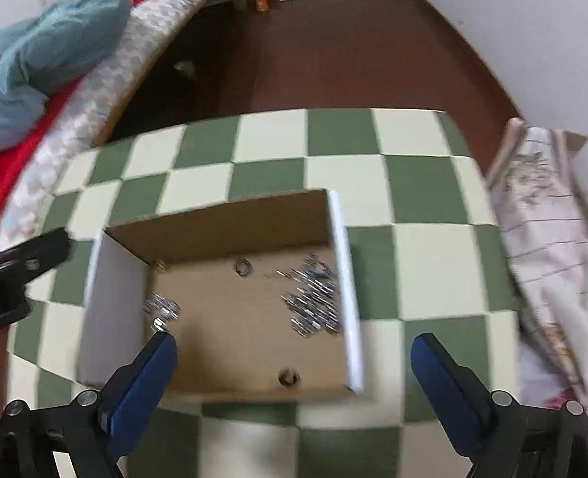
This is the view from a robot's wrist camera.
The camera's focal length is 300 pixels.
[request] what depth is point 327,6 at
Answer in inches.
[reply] 58.4 in.
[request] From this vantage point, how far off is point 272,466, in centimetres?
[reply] 17.1 cm.
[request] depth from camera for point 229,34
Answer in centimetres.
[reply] 141.0 cm.
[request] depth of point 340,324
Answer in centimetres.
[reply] 21.4 cm.
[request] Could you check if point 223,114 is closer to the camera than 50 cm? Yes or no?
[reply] No.
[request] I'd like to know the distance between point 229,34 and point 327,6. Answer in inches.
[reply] 26.7 in.
